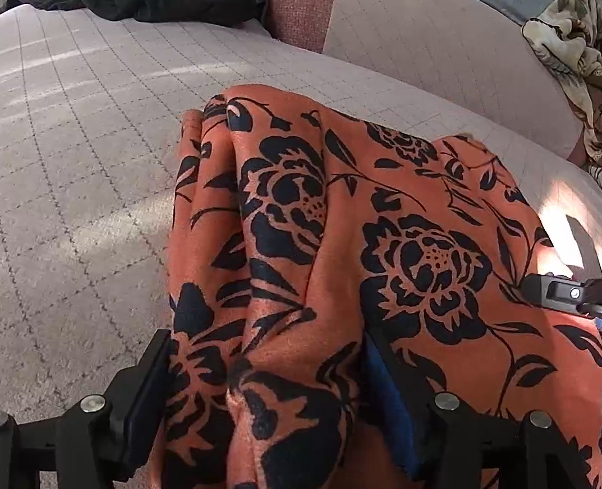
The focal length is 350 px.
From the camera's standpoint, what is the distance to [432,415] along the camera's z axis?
7.2 centimetres

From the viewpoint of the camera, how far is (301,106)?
0.17m

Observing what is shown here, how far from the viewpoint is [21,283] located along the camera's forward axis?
111mm

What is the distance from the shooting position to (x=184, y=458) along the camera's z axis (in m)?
0.07

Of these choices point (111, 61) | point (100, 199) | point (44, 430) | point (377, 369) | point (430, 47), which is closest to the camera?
point (44, 430)

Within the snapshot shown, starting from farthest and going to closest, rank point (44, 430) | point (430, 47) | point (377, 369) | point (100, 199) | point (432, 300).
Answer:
1. point (430, 47)
2. point (100, 199)
3. point (432, 300)
4. point (377, 369)
5. point (44, 430)

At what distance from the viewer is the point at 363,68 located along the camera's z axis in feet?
1.56

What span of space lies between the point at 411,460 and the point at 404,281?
0.230 feet

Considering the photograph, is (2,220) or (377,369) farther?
(2,220)

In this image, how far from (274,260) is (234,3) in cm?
43.4

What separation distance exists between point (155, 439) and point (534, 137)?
0.78 meters

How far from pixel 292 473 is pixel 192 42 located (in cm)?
42.1

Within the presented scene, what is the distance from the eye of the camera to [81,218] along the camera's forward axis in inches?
5.68

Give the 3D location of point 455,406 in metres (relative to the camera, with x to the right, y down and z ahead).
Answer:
(0.040, 0.040, 0.073)

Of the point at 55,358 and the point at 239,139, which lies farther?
the point at 239,139

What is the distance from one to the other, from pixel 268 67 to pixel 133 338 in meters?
0.33

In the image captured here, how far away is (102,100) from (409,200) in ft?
0.76

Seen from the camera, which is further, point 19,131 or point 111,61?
point 111,61

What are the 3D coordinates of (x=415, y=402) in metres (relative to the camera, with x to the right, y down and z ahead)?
(0.029, 0.039, 0.076)

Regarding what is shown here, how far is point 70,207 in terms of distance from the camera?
0.15 metres

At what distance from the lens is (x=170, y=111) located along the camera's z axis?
0.23 m

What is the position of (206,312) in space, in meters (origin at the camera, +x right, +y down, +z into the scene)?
(-0.028, 0.020, 0.098)

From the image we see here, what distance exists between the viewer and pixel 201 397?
83 mm
